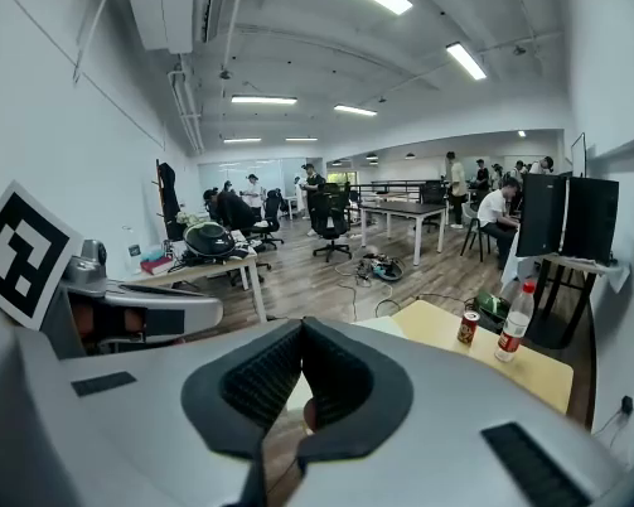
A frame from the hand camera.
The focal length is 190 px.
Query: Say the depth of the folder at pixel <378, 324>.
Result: ~0.58 m
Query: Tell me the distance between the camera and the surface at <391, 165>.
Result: ~5.86 m
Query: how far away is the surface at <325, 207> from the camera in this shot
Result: ~2.72 m
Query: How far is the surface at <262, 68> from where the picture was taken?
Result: ~2.63 m
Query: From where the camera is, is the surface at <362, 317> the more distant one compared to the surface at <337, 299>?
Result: nope
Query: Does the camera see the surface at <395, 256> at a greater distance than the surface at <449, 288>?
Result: yep
